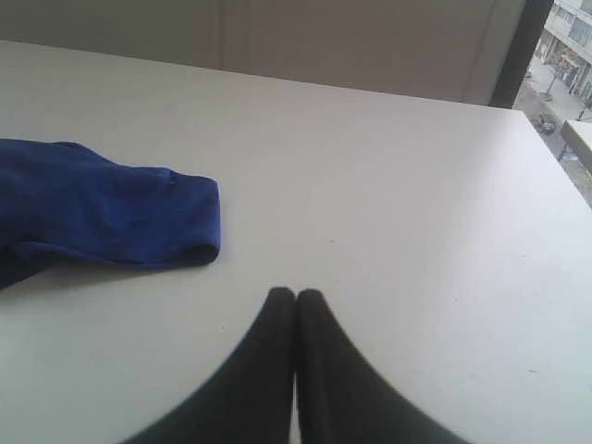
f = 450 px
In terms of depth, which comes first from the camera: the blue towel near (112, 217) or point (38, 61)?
the blue towel near (112, 217)
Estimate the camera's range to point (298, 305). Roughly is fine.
10 centimeters
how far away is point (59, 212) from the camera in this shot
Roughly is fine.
37 centimeters
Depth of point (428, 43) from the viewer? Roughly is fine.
107 centimeters
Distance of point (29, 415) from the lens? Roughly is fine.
25 centimeters
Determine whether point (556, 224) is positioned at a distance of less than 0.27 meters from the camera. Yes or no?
no
